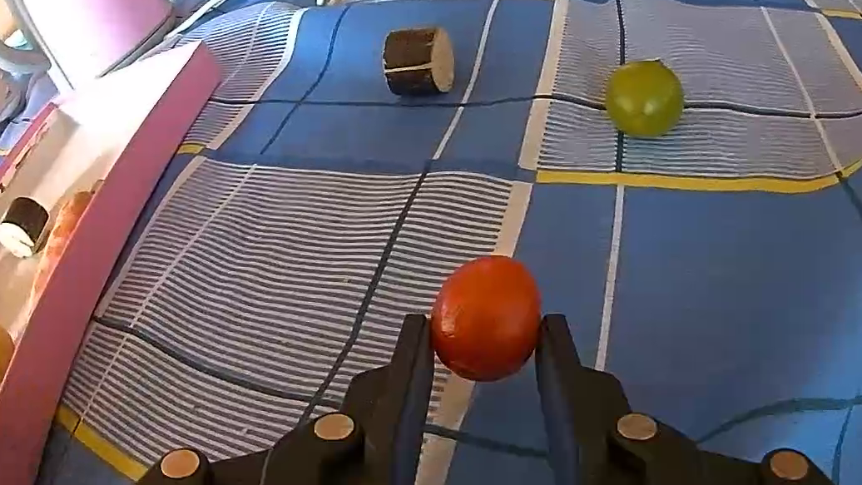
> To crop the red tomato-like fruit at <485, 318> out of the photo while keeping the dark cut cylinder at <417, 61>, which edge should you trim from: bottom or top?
bottom
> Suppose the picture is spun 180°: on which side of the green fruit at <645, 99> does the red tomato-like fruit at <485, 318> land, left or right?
right
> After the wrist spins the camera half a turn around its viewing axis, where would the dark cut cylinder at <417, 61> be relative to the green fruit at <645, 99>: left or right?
right
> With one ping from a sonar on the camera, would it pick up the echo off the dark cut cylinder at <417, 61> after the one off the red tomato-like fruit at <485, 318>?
yes
